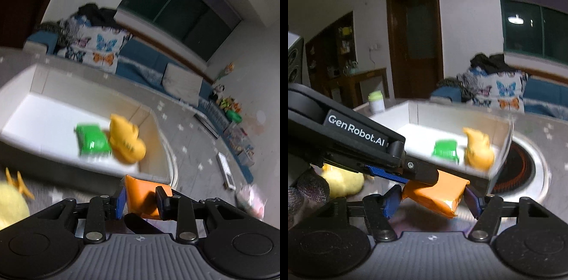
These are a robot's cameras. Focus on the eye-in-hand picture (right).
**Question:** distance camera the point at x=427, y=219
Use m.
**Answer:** Estimated at 0.195 m.

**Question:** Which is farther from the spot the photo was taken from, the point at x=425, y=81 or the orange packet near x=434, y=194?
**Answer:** The point at x=425, y=81 is further.

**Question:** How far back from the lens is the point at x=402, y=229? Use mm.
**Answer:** Around 182 mm.

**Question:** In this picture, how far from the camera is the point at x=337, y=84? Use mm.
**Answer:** Somewhere near 1945 mm.

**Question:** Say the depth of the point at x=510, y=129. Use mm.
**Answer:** I'd estimate 272 mm.

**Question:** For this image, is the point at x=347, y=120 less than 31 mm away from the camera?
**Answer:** Nope

